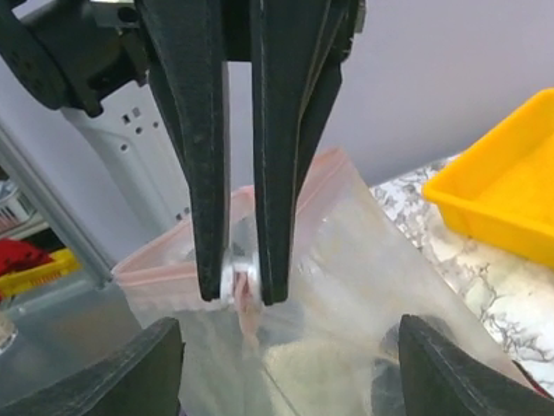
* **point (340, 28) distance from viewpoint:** 6 inches.
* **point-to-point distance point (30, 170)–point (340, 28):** 30 inches.
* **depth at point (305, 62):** 5 inches.
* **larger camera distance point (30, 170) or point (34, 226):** Point (34, 226).
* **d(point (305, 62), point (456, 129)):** 30 inches.
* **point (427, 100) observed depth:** 32 inches.
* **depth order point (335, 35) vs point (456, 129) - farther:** Point (456, 129).
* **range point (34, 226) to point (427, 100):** 83 inches.
